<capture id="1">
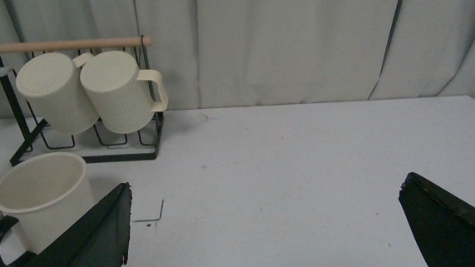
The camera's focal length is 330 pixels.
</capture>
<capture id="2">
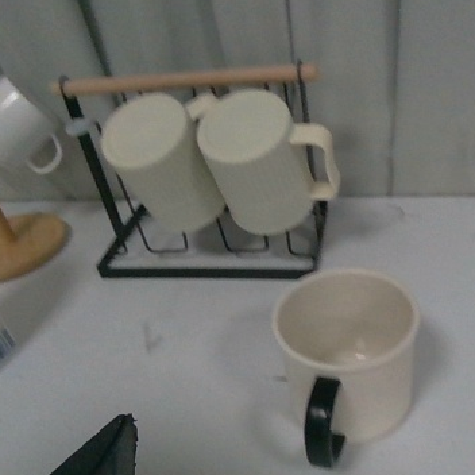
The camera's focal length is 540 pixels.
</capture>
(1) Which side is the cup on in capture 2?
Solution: right
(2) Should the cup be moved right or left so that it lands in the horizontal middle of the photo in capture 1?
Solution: right
